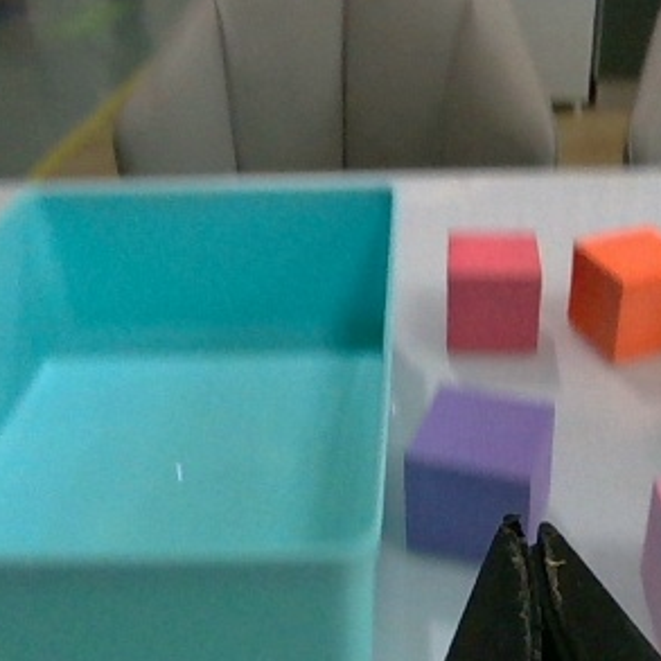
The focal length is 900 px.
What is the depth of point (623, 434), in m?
0.517
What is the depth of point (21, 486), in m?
0.480
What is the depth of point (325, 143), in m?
1.003
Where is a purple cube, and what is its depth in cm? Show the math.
Pixel: (479, 454)
Edges: (463, 555), (490, 393)
Span in pixels = sqrt((490 - 463)^2 + (555 - 393)^2) = 164 px
Physical span: about 7.7 cm
Distance = focal length * physical span / span in pixels = 900 * 7.7 / 164 = 42.3 cm
